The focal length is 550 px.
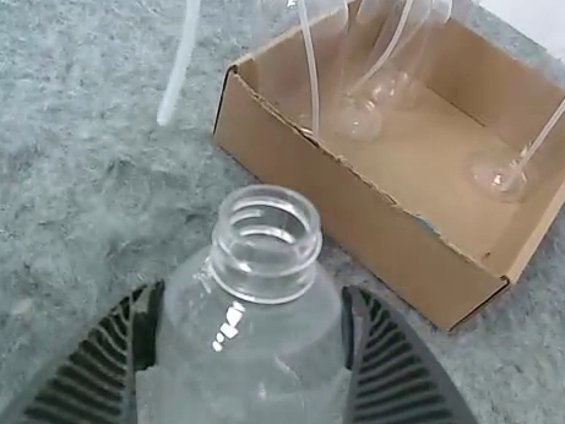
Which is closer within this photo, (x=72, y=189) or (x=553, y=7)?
(x=72, y=189)

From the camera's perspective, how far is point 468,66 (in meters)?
0.39

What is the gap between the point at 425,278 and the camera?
267mm

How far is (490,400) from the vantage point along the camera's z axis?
0.27 m

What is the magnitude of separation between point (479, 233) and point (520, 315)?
0.06 meters

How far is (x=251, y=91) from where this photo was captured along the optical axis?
27.2 centimetres

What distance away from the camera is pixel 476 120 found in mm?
405

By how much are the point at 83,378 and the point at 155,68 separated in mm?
276

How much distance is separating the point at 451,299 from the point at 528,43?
0.36 meters

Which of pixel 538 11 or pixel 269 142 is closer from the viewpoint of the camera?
pixel 269 142

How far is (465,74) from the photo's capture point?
0.39 m

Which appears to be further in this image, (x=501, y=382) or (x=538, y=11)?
(x=538, y=11)

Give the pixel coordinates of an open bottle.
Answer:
(260,246)

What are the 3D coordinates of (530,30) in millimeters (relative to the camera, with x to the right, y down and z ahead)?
(236, -174, 528)

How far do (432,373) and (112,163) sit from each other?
0.23 m

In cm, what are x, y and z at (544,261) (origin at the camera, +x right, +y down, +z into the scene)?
(15.3, 2.9, 33.1)

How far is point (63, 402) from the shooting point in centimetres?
8.8

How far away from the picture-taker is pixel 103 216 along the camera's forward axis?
0.27 m
